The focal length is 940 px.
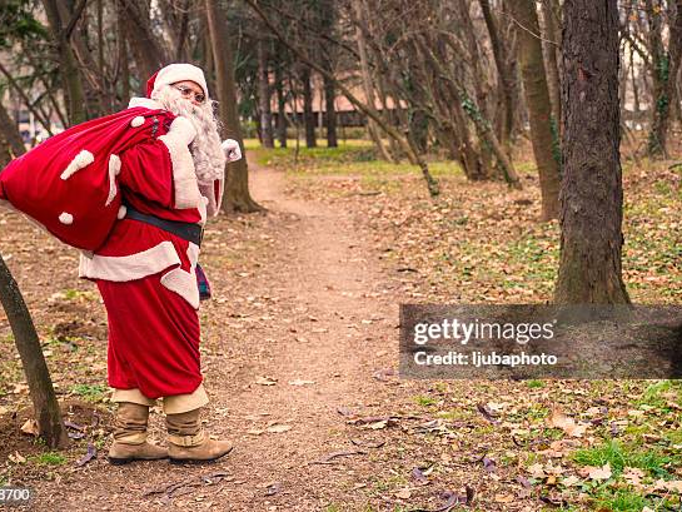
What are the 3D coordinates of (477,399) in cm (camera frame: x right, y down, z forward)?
(92, 97, 639)

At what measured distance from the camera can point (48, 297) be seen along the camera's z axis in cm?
1047

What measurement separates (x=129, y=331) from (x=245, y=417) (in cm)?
152

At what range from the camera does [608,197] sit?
24.1ft

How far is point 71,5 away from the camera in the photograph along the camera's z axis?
62.5ft

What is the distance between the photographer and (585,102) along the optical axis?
7.31 meters

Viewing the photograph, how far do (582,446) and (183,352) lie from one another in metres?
2.28

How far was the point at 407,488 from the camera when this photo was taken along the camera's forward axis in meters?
4.80

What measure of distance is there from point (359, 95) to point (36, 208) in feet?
162

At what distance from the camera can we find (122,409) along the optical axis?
5.34m

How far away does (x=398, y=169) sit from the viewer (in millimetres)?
30382

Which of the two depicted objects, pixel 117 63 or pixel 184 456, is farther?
pixel 117 63

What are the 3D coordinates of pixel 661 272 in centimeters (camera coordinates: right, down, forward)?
(351, 18, 1037)

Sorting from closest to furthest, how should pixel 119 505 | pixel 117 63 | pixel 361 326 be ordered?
1. pixel 119 505
2. pixel 361 326
3. pixel 117 63

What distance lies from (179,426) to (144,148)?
1.57m

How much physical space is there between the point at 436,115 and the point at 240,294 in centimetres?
1501

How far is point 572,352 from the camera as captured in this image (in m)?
7.09

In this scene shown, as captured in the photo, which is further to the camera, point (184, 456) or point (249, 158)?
point (249, 158)

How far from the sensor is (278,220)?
17.2 m

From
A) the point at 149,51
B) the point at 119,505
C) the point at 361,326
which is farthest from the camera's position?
the point at 149,51

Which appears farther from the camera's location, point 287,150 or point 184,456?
point 287,150

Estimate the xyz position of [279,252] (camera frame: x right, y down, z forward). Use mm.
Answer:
(-918, -56, 14092)

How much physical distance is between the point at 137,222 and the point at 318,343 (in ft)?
11.9
